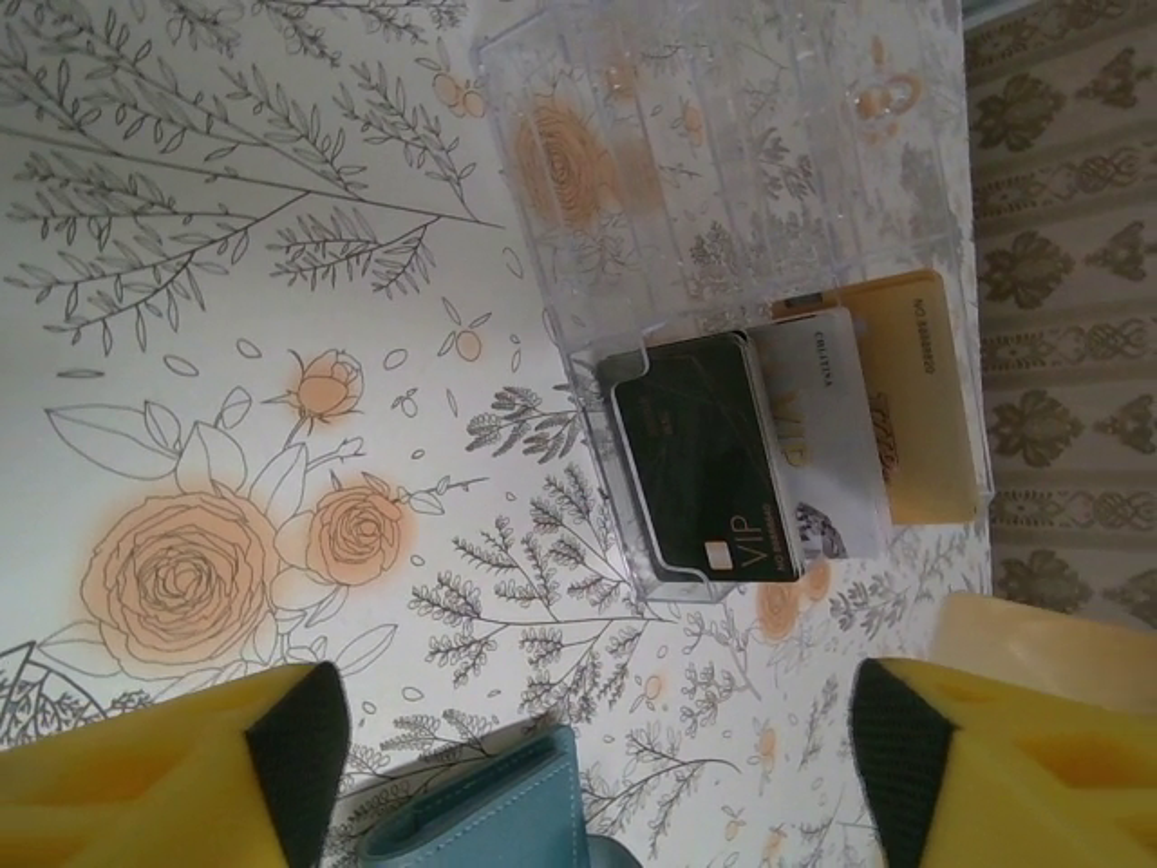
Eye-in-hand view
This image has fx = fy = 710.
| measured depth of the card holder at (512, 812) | 199 millimetres |
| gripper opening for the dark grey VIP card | 45 millimetres |
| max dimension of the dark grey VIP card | 86 millimetres |
